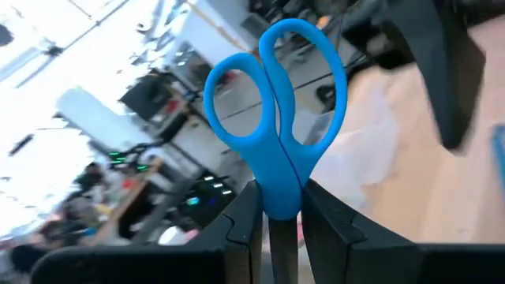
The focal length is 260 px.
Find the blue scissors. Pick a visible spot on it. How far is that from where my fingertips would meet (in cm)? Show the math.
Where the fingertips would meet: pixel (278, 189), depth ≈ 11.0 cm
Blue scissors: pixel (281, 160), depth ≈ 9.6 cm
Forward = object depth − fingertip depth = 9.6 − 11.0 = -1.4 cm
Right of the fingertips ≈ 0.0 cm
Down from the fingertips ≈ -1.3 cm
Distance = √(forward² + right² + down²) = √((-1.4)² + 0.0² + (-1.3)²) = 1.9 cm
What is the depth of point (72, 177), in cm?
333.1
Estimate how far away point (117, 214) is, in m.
2.42
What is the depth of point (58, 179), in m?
3.27
